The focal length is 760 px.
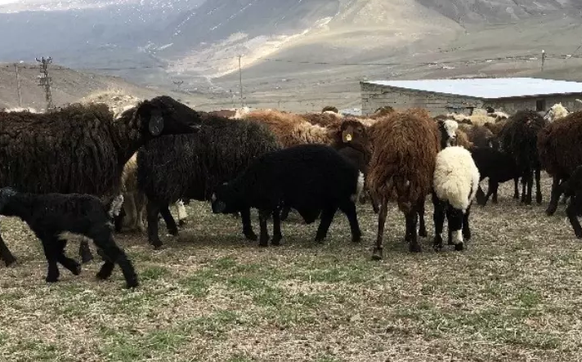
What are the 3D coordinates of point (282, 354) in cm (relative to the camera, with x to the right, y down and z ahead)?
(-7, 151, 657)

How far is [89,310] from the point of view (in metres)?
7.77

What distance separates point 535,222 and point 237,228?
489 centimetres

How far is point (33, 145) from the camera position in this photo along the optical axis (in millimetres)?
9718

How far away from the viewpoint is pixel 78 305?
26.1ft

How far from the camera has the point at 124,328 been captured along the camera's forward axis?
287 inches

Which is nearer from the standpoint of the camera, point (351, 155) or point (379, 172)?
point (379, 172)

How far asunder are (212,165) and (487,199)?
609 centimetres

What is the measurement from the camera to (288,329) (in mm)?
7201

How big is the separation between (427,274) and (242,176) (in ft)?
10.6

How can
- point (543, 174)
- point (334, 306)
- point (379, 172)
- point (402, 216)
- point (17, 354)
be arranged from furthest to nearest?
1. point (543, 174)
2. point (402, 216)
3. point (379, 172)
4. point (334, 306)
5. point (17, 354)

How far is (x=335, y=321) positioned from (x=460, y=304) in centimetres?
140

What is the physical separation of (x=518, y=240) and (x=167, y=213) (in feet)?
17.2

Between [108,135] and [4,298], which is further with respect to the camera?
[108,135]

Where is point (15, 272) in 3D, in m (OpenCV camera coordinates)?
(-3.40, 1.13, 9.41)

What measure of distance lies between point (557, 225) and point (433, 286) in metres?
4.38

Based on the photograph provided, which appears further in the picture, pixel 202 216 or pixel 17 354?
pixel 202 216

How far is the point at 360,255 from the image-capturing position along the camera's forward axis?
33.3 feet

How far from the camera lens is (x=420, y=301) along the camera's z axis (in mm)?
7926

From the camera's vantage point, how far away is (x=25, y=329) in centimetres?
728

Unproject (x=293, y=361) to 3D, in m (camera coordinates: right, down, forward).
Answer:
(0.02, 1.54, 6.42)

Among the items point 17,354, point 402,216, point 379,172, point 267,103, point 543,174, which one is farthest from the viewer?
point 267,103

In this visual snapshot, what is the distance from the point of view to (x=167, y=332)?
7082 mm
